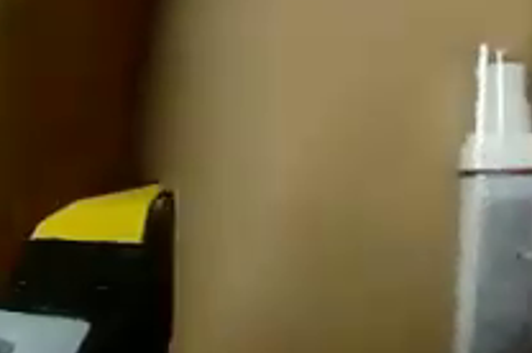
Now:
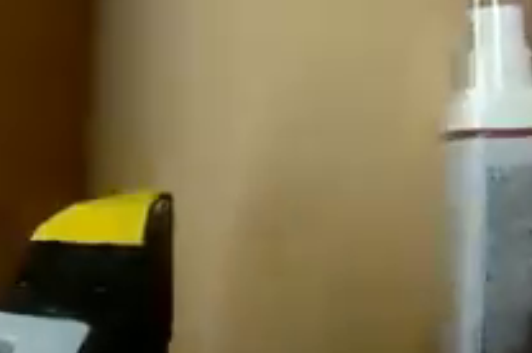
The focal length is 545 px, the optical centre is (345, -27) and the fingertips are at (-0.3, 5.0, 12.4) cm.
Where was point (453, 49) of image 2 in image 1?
[465, 96]
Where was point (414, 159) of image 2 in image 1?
[430, 184]
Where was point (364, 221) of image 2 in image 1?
[383, 234]
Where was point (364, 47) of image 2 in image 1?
[391, 83]
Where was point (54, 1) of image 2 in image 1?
[119, 21]
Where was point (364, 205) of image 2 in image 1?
[384, 221]
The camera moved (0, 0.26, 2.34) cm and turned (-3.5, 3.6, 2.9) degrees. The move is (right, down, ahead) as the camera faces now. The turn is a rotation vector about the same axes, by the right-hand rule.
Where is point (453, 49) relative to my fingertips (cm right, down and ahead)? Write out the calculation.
Match in image 1: (465, 96)
Lens distortion: too large to triangulate
Estimated depth ≈ 15.9 cm
Right of the camera = (x − centre x) × depth ÷ focal length = (453 − 345) × 15.9 ÷ 545 = 3.2 cm
Down from the camera = (y − centre y) × depth ÷ focal length = (49 − (-27)) × 15.9 ÷ 545 = 2.2 cm
From the fingertips = (right, down, depth) − fingertips = (3.2, 2.2, 15.9) − (-0.3, 5.0, 12.4) = (3.5, -2.8, 3.5) cm
Between the fingers? no
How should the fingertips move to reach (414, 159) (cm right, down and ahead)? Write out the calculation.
Match in image 1: (430, 184)
Lens distortion: too large to triangulate
Estimated depth ≈ 14.9 cm
Right of the camera ≈ 2.0 cm
Down from the camera ≈ 5.3 cm
From the fingertips = (right, down, depth) − fingertips = (2.0, 5.3, 14.9) − (-0.3, 5.0, 12.4) = (2.3, 0.3, 2.5) cm
Between the fingers? no
